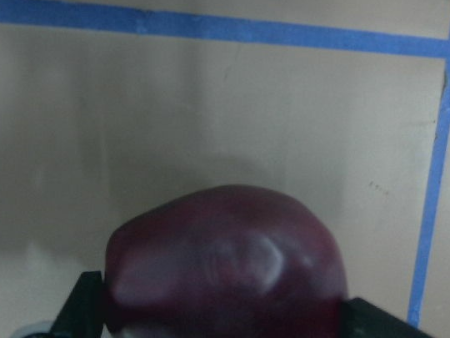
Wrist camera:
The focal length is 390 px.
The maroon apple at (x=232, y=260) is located 2.4cm from the end effector's fingertips.
